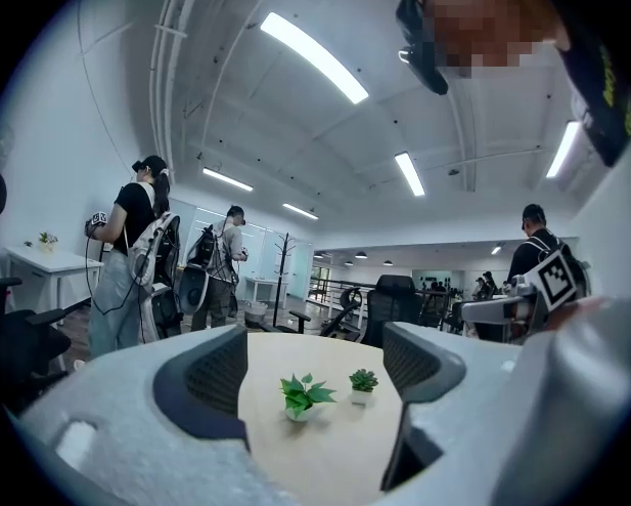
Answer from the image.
Depth of the surface at column 440, row 207 from the viewer (feet)?
Answer:
The depth is 10.4 feet.
Find out if the surface at column 389, row 229 is farther than 30 feet from the camera
Answer:
no
I'm trying to figure out how much farther back the surface at column 366, row 209 is than the surface at column 181, row 179. Any idea (feet)?
Answer:
Just about 5.3 feet.
Give me the range from the camera to the surface at column 423, row 241. I need it in feet.
Answer:
Depth: 11.1 feet.
How do the surface at column 439, row 202 and the surface at column 434, row 142 compare, which is closer to the camera?
Answer:
The surface at column 434, row 142, it seems.
Between the surface at column 434, row 142 and the surface at column 366, row 209, how far is it (feet)?
Answer:
Approximately 9.2 feet.
